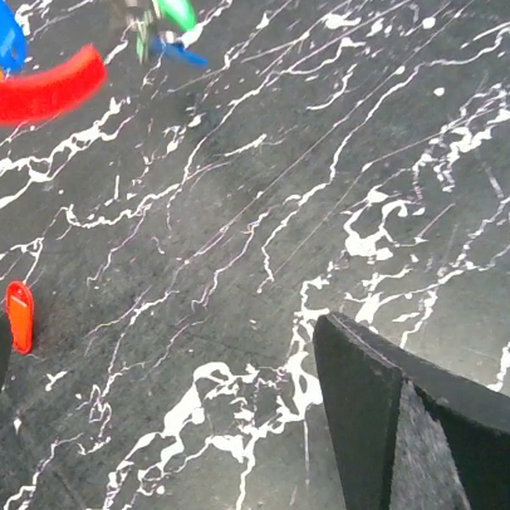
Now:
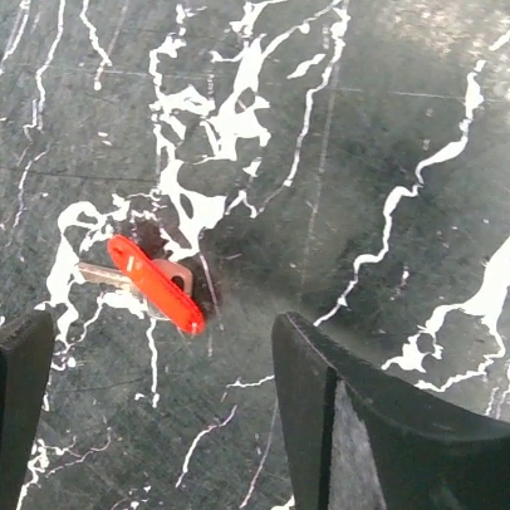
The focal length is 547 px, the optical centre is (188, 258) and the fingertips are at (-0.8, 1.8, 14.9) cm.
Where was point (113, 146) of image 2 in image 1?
[258, 331]
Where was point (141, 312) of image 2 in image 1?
[241, 456]
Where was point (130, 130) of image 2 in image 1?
[274, 323]
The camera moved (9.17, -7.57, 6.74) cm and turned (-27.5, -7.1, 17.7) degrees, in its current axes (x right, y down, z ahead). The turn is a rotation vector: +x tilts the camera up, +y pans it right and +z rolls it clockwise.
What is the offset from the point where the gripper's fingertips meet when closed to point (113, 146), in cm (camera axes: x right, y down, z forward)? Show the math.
Match in image 1: (258, 331)
Lens distortion: small
Corrected for the turn = (258, 331) rotated by (27.5, 7.1, -17.7) degrees = (313, 23)
Parallax in x = 313 - 113 = 200 px
Pixels from centre = 313 - 188 = 125 px
Depth = (focal length × move right - pixels from centre × move ahead) / parallax = (547 × 9.17 - 125 × 6.74) / 200 = (5015.99 - 842.5) / 200 = 4173.49 / 200 = 20.9 cm
Right of the camera = (x - centre x) × depth / focal length = (113 - 188) × 20.9 / 547 = -2.9 cm
Down from the camera = (y - centre y) × depth / focal length = (146 - 258) × 20.9 / 547 = -4.3 cm
Offset = (right, down, depth) - fingertips = (-2.9, -4.3, 20.9) - (-0.8, 1.8, 14.9) = (-2.1, -6.1, 6.0) cm
Between the fingers? no
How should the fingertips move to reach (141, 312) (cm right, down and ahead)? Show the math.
Match in image 1: (241, 456)
Lens distortion: small
Corrected for the turn = (241, 456) rotated by (27.5, 7.1, -17.7) degrees = (324, 155)
Parallax in x = 324 - 141 = 183 px
Pixels from centre = 324 - 188 = 136 px
Depth = (focal length × move right - pixels from centre × move ahead) / parallax = (547 × 9.17 - 136 × 6.74) / 183 = (5015.99 - 916.64) / 183 = 4099.35 / 183 = 22.4 cm
Right of the camera = (x - centre x) × depth / focal length = (141 - 188) × 22.4 / 547 = -1.9 cm
Down from the camera = (y - centre y) × depth / focal length = (312 - 258) × 22.4 / 547 = 2.2 cm
Offset = (right, down, depth) - fingertips = (-1.9, 2.2, 22.4) - (-0.8, 1.8, 14.9) = (-1.1, 0.4, 7.5) cm
Between the fingers? no
